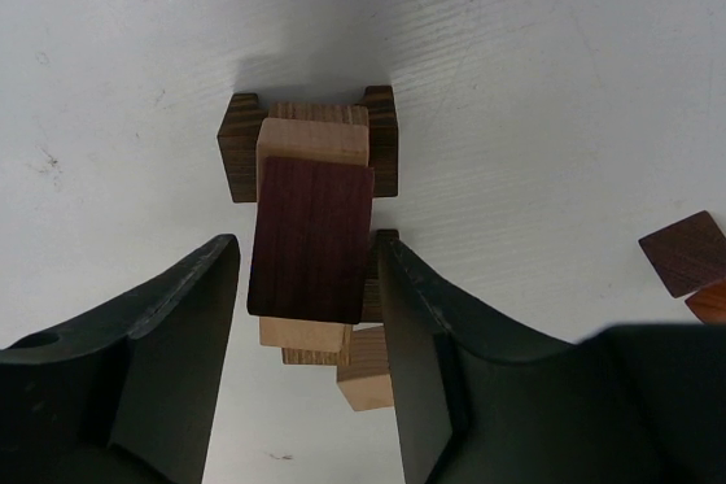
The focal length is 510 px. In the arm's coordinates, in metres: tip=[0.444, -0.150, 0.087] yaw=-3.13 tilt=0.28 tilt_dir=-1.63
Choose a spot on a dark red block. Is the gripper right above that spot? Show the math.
Dark red block: pixel (315, 204)
Going straight down, the gripper lands at: (308, 247)
Error right in the image ~ 0.003 m
Error up in the image ~ 0.019 m
Image right, in the arm's axes = (cos(yaw), sin(yaw)) = (cos(-3.13), sin(-3.13)) = (-1.000, -0.012)
Image up, in the arm's axes = (-sin(yaw), cos(yaw)) = (0.012, -1.000)
Move = error right * image right + error up * image up = 0.003 * (-1.000, -0.012) + 0.019 * (0.012, -1.000) = (-0.003, -0.019) m
Target = tip + move = (0.444, -0.150) + (-0.003, -0.019) = (0.441, -0.169) m
Distance to move = sqrt((-0.003)**2 + (-0.019)**2) = 0.019 m
Lined up (within 0.02 m)? 0.019 < 0.02, so yes
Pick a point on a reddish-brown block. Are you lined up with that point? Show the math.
Reddish-brown block: pixel (690, 253)
Going straight down, the gripper lands at: (308, 247)
Error right in the image ~ 0.165 m
Error up in the image ~ -0.050 m
Image right, in the arm's axes = (cos(yaw), sin(yaw)) = (cos(-3.13), sin(-3.13)) = (-1.000, -0.012)
Image up, in the arm's axes = (-sin(yaw), cos(yaw)) = (0.012, -1.000)
Move = error right * image right + error up * image up = 0.165 * (-1.000, -0.012) + (-0.050) * (0.012, -1.000) = (-0.166, 0.048) m
Target = tip + move = (0.444, -0.150) + (-0.166, 0.048) = (0.278, -0.102) m
Distance to move = sqrt((-0.166)**2 + 0.048**2) = 0.173 m
Lined up (within 0.02 m)? 0.173 >= 0.02, so no
